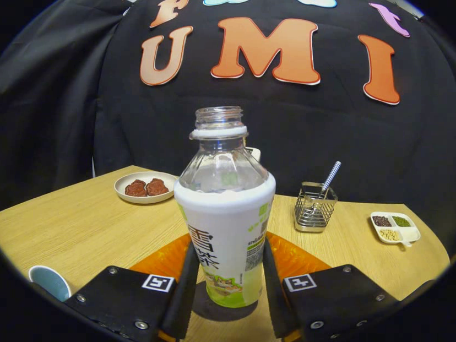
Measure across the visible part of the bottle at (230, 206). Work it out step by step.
Physical size ≈ 4.9 cm
Endpoints: (175, 199), (270, 211)
Size in pixels = √((270 − 175)² + (211 − 199)²) = 96 px
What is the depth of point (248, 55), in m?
0.460
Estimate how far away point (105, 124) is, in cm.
77.3
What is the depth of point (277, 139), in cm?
50.0
